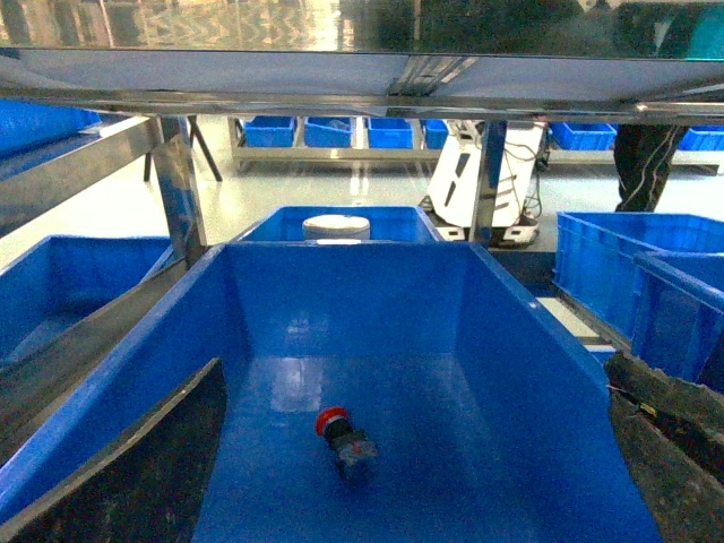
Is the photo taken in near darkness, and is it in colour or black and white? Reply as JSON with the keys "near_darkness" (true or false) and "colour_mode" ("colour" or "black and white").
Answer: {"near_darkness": false, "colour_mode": "colour"}
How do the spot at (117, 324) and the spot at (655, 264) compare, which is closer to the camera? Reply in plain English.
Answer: The spot at (655, 264), I think.
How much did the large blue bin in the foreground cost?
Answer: I can't tell from the photo how much the bin cost.
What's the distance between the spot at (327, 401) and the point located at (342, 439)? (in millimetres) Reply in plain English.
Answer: About 117 mm, straight-line.
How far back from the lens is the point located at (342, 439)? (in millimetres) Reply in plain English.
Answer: Looks like 444 mm.
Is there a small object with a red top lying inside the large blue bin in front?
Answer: Yes, a small object with a red top is lying on the bottom of that bin.
